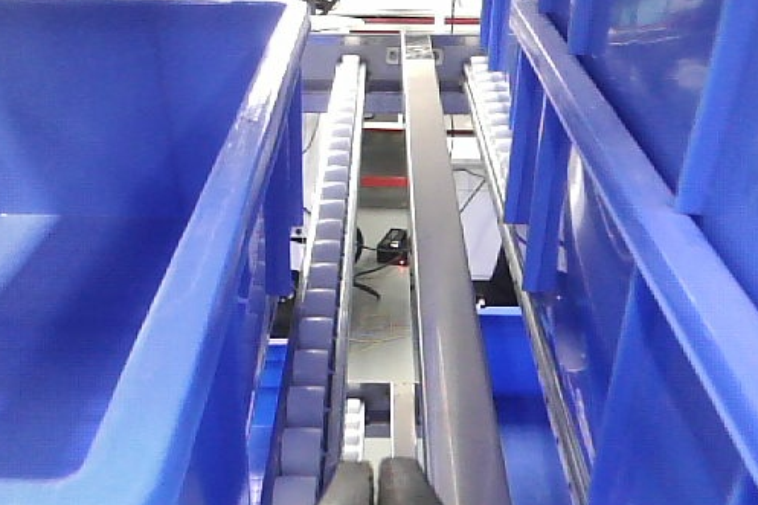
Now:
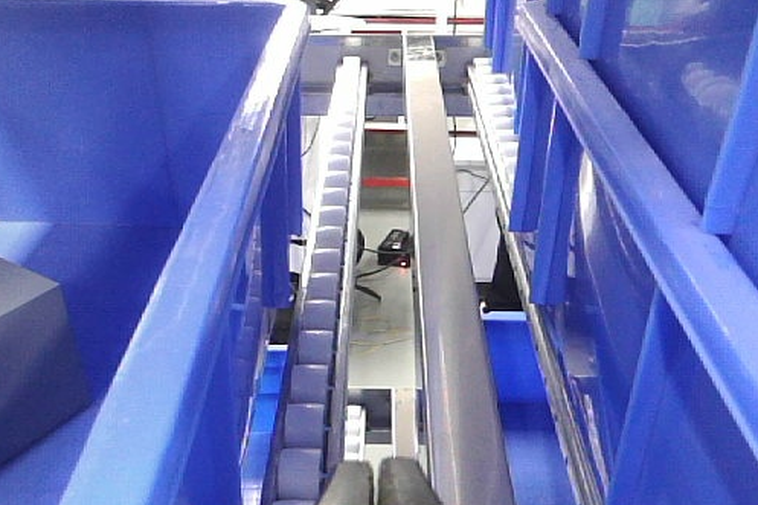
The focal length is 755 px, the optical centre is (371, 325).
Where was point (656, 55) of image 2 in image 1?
[638, 50]
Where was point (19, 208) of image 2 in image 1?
[28, 201]
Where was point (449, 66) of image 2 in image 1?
[446, 64]
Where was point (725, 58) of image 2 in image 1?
[698, 52]
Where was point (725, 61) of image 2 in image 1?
[698, 54]
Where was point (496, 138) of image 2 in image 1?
[491, 134]
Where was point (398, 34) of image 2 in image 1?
[397, 33]
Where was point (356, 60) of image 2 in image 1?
[355, 58]
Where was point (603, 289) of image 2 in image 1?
[590, 274]
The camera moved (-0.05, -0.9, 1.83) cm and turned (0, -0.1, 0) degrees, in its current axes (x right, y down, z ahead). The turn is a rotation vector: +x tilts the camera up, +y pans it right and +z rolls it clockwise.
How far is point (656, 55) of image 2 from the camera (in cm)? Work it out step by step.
In image 1: (638, 50)
Lens distortion: small
With the camera's turn undone = (638, 50) rotated by (0, 0.1, 0) degrees = (639, 50)
Parallax in x = 639 − 656 = -17 px
Pixels from centre = 639 − 371 = 268 px
Depth = (focal length × move right − pixels from centre × move ahead) ÷ parallax = (755 × (-0.05) − 268 × 1.83) ÷ (-17) = (-37.75 − 490.44) ÷ (-17) = -528.19 ÷ (-17) = 31.1 cm
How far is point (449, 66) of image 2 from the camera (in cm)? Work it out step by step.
In image 1: (446, 64)
Lens distortion: small
With the camera's turn undone = (446, 64) rotated by (0, 0.1, 0) degrees = (447, 64)
Parallax in x = 447 − 449 = -2 px, too small to triangulate
Depth ≈ 100.9 cm
